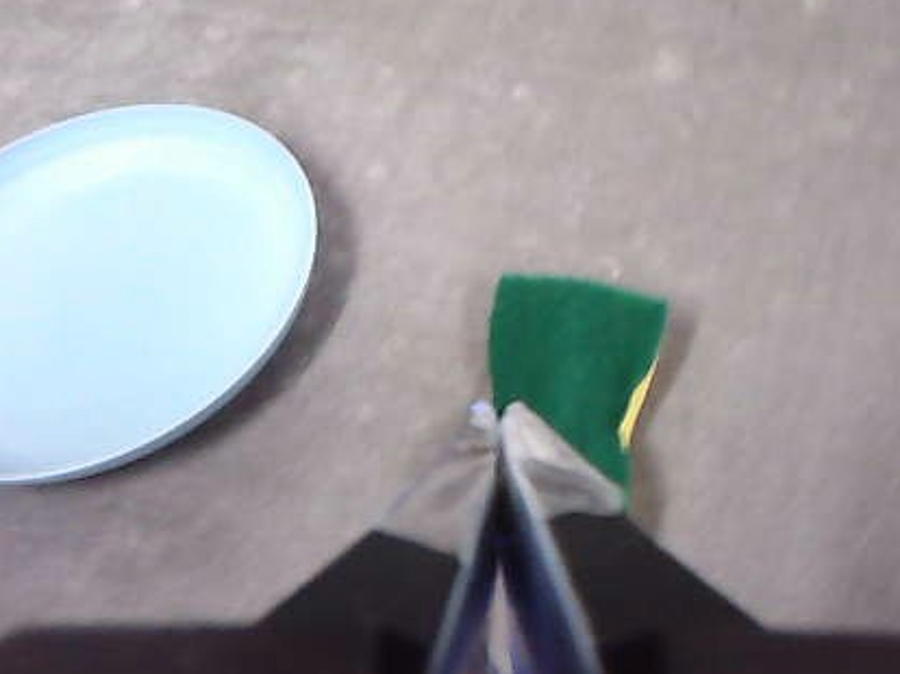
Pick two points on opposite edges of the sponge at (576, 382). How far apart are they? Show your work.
Actual span ≈ 6.2 cm
Edges: (488, 362), (647, 398)
Span in the image = √((647 − 488)² + (398 − 362)²) = 163 px
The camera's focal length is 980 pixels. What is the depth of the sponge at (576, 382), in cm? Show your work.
Distance from the camera = focal length × actual span ÷ span in the image = 980 × 6.2 ÷ 163 = 37.3 cm
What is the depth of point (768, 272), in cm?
41.4
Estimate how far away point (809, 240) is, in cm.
42.2
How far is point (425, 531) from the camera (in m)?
0.10
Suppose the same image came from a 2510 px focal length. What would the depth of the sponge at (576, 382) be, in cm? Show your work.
Distance from the camera = focal length × actual span ÷ span in the image = 2510 × 6.2 ÷ 163 = 95.5 cm
